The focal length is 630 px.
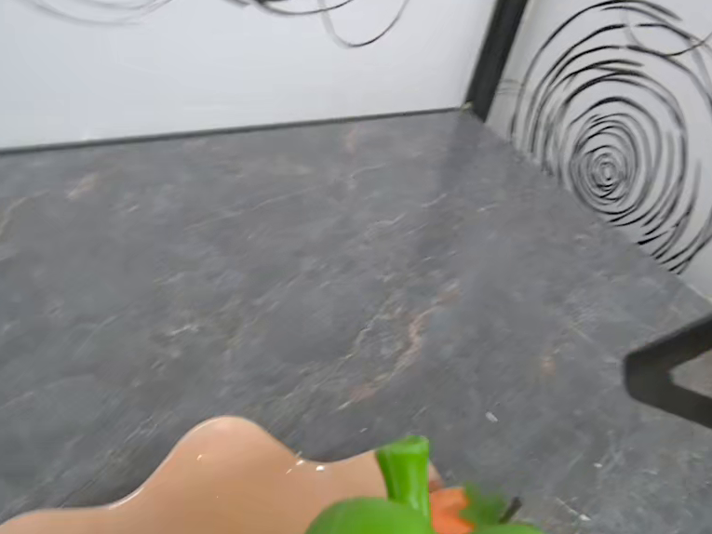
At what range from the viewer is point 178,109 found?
65.9 cm

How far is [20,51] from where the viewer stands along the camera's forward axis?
559 mm

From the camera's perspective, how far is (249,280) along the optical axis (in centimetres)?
49.2

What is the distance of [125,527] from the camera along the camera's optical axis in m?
0.277

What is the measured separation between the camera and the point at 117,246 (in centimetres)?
48.9

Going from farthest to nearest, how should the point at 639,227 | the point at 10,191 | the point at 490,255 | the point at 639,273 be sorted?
the point at 639,227 > the point at 639,273 > the point at 490,255 > the point at 10,191

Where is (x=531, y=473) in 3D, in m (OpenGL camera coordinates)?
(0.120, -0.131, -0.402)

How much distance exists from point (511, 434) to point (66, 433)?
280 mm

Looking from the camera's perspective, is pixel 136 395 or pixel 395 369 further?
pixel 395 369

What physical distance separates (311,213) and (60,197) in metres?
0.199

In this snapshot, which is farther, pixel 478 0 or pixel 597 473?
pixel 478 0

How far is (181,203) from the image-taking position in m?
0.546

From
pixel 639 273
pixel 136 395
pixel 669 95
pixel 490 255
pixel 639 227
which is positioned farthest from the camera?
pixel 639 227

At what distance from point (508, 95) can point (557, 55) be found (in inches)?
3.50

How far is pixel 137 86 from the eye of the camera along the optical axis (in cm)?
62.5

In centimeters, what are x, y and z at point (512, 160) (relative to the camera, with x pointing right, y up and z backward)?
(19.3, 11.8, -75.9)

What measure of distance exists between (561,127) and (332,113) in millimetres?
295

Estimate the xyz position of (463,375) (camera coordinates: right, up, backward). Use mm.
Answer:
(82, -78, -461)

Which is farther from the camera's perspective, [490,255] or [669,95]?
[669,95]

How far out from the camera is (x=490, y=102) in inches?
34.80

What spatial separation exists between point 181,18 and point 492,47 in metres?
0.414

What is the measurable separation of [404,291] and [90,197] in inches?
10.20

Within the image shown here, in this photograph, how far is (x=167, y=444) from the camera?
368mm
